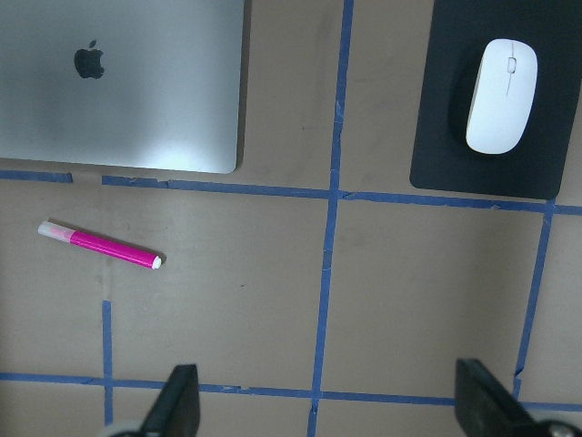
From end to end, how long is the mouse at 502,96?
11.3 centimeters
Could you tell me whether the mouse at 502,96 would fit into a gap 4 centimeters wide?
No
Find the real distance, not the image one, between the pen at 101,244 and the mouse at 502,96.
44.4 centimeters
